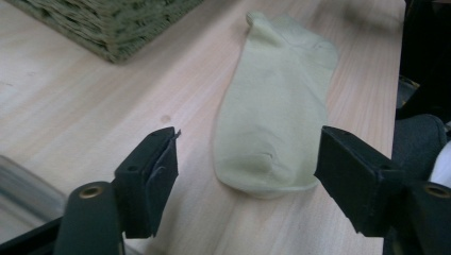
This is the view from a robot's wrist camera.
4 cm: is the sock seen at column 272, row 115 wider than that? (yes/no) Yes
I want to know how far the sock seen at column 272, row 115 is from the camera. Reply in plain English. The sock seen at column 272, row 115 appears at a camera distance of 16.6 cm.
